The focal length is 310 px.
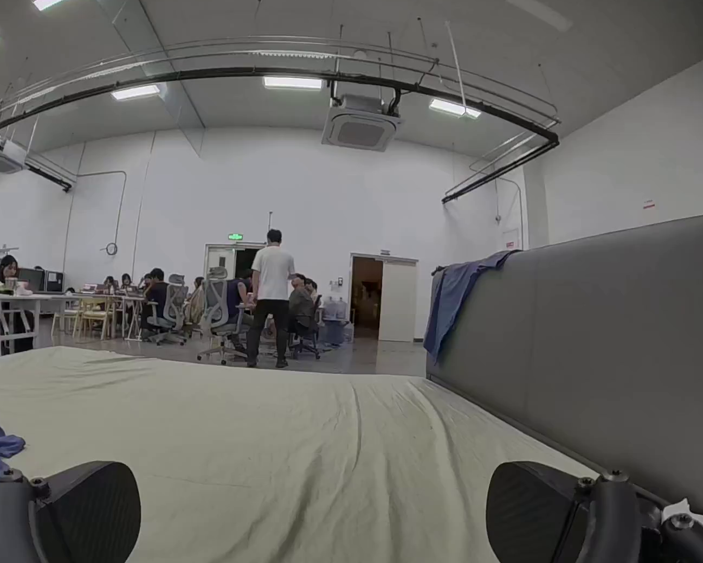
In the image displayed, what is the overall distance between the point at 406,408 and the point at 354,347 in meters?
5.264

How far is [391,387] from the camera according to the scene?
115.8 cm

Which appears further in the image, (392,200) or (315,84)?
(392,200)

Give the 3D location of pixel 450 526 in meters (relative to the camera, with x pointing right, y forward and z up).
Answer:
(0.157, 0.340, -0.347)

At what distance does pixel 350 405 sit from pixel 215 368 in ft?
2.154

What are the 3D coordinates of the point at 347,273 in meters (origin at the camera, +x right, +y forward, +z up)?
(-0.087, 7.372, 0.203)

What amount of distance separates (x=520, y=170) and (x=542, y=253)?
796.9cm

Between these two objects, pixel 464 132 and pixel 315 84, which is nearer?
pixel 315 84

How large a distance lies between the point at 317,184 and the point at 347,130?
131.65 inches

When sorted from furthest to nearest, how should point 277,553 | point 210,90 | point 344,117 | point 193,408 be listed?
1. point 210,90
2. point 344,117
3. point 193,408
4. point 277,553

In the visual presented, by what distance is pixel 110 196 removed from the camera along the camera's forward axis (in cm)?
637.1

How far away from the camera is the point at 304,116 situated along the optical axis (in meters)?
6.905

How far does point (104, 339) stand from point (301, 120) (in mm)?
6534

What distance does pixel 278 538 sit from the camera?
296 millimetres

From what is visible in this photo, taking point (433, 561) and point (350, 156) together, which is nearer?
point (433, 561)

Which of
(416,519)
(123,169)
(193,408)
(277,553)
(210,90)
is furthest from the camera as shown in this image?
(123,169)

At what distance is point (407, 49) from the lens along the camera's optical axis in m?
4.199

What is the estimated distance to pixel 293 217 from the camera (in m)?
7.226

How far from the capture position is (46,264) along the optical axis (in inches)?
229.26

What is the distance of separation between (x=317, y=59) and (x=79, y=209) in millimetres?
7277

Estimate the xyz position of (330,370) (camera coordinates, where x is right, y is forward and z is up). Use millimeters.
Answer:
(-263, 3866, -1145)

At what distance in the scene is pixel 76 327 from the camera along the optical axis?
3750 millimetres

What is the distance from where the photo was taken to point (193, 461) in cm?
45.0
